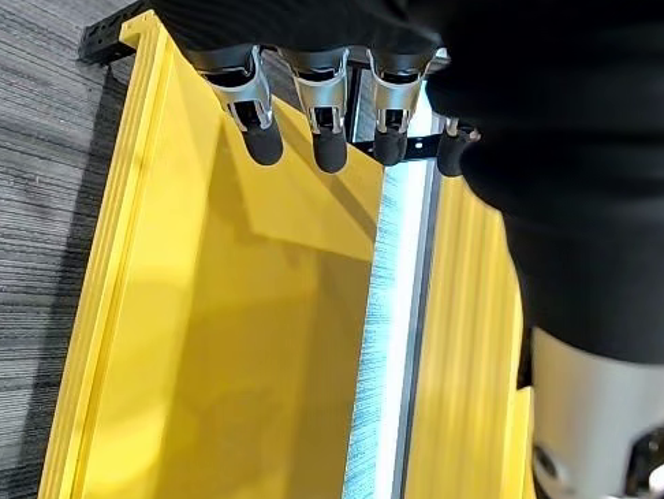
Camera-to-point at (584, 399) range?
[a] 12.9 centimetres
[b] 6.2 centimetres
[b]
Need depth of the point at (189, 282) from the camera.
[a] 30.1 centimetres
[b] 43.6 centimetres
[b]
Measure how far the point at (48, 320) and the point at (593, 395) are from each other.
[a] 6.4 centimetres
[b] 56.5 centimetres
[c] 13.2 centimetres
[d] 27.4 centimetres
[b]
